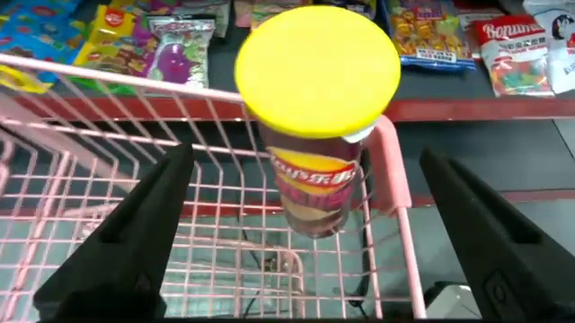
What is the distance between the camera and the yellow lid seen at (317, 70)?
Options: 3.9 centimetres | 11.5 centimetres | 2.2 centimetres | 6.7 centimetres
11.5 centimetres
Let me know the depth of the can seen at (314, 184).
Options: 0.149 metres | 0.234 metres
0.149 metres
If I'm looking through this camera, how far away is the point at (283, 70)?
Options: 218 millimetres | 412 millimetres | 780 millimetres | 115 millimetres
115 millimetres
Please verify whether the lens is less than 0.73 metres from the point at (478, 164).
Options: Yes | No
No
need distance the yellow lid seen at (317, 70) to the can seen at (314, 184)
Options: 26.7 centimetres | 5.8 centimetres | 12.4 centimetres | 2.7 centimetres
5.8 centimetres
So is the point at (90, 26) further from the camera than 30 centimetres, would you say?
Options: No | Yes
Yes
